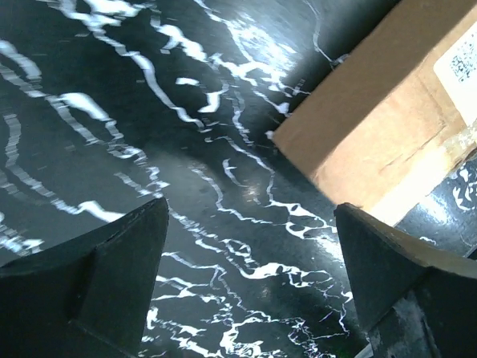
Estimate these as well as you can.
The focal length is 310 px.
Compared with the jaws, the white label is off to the right.
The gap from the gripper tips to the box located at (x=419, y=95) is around 10.3 cm.
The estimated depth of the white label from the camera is 16.1 cm.
